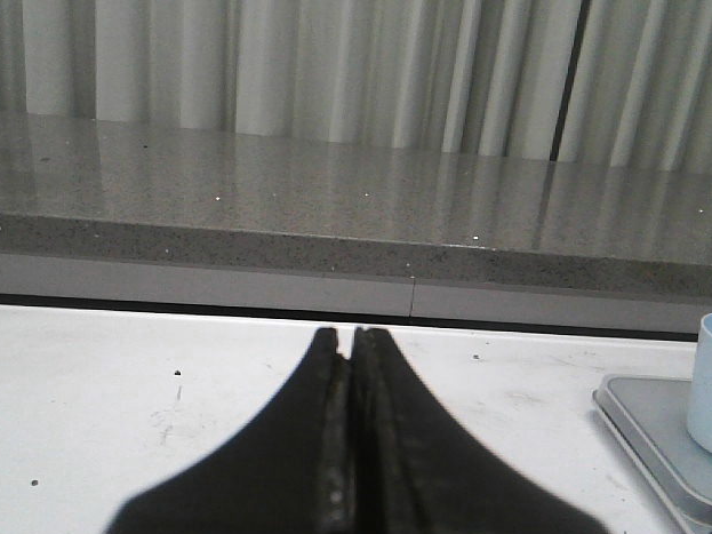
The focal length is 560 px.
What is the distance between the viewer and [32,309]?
56.9 cm

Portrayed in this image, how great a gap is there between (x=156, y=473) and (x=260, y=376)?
132 mm

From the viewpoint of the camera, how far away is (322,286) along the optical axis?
59.6cm

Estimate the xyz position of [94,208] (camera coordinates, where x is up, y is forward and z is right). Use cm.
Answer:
(6.0, 58.1, -27.0)

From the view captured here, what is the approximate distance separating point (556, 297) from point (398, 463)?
586 mm

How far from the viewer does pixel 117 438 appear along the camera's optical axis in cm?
40.5

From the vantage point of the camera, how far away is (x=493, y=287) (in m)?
0.607

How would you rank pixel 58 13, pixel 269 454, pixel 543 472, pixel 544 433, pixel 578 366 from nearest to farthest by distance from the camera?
pixel 269 454 → pixel 543 472 → pixel 544 433 → pixel 578 366 → pixel 58 13

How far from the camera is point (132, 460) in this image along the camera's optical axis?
38.6cm

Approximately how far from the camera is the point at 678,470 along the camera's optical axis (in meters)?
0.372

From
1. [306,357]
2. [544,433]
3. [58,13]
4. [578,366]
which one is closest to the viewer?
[306,357]

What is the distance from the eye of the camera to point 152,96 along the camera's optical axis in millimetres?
1133

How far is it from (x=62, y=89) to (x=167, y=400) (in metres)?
0.903

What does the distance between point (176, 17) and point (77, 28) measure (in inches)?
7.88

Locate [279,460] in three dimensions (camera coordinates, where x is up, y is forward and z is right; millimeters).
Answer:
(-23, 68, -9)

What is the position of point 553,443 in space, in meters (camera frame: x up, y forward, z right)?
(-0.137, 0.446, 0.154)

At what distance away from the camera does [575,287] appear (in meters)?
0.604

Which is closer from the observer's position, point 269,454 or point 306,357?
point 269,454

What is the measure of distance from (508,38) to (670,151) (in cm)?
44.0

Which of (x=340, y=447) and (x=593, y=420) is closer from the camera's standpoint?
(x=340, y=447)

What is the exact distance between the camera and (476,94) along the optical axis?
1.171 meters

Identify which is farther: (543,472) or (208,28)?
(208,28)

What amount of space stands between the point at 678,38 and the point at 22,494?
1.325 m
